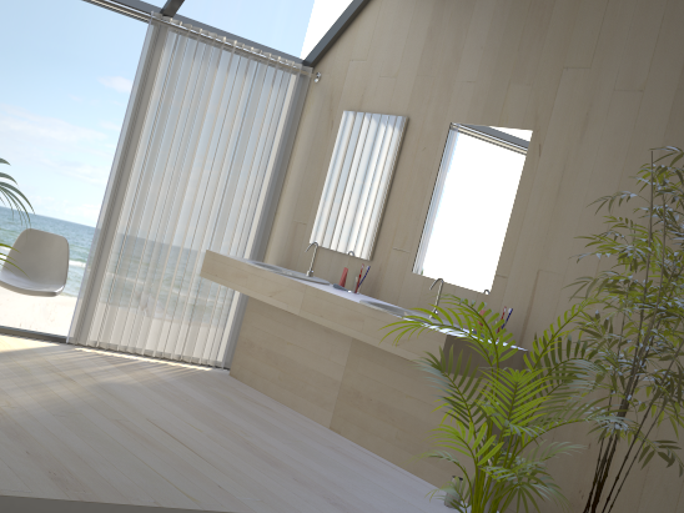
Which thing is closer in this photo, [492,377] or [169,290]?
[492,377]

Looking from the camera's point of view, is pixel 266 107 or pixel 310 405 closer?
pixel 310 405

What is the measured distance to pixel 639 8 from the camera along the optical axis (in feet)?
17.1

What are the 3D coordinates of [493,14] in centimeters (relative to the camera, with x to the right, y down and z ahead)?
(83, -133, 605)

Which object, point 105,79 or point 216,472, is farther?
point 105,79

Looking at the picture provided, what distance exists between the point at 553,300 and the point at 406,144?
1574 mm

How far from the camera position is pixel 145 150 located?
22.1 ft

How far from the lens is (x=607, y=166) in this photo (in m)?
5.19

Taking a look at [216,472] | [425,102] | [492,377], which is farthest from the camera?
[425,102]

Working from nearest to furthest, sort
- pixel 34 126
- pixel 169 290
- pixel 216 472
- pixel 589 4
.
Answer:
pixel 216 472 < pixel 589 4 < pixel 169 290 < pixel 34 126

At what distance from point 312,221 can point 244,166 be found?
59 centimetres

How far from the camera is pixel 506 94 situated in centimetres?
584

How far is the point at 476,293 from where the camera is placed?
5.73 m

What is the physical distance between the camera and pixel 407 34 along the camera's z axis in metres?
6.65

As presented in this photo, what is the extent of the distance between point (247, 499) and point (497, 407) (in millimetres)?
1178

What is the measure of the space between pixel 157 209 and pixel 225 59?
104cm

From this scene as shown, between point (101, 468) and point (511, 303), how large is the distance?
2261 millimetres

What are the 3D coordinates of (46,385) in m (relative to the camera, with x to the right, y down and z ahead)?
(-1.46, 0.64, 5.46)

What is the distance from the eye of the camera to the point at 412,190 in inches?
249

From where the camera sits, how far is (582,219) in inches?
207

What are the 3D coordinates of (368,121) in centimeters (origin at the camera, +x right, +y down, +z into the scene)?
(16, -83, 675)

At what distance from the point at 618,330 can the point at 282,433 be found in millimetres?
1862

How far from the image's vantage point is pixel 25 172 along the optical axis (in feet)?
53.8
